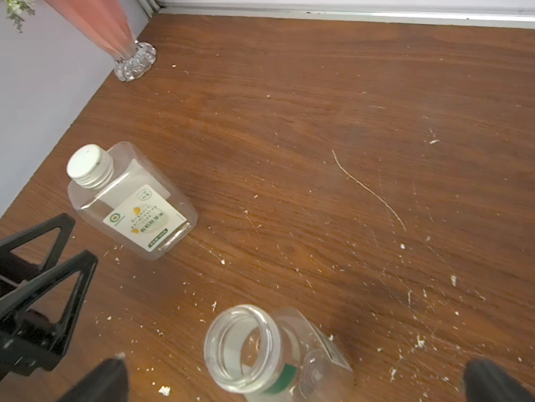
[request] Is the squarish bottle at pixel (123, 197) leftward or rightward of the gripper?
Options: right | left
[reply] left
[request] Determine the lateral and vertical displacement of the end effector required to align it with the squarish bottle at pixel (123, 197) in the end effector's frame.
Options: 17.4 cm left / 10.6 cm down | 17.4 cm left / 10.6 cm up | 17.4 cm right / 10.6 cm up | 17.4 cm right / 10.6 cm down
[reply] 17.4 cm left / 10.6 cm down
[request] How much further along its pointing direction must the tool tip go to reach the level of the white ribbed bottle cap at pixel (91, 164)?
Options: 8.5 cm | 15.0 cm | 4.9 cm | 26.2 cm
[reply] 26.2 cm
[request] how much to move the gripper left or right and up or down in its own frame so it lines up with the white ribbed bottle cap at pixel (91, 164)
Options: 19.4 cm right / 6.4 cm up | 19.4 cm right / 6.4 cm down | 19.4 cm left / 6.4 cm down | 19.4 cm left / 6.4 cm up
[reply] 19.4 cm left / 6.4 cm down
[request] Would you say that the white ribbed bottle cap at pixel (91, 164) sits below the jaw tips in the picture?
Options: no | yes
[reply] no
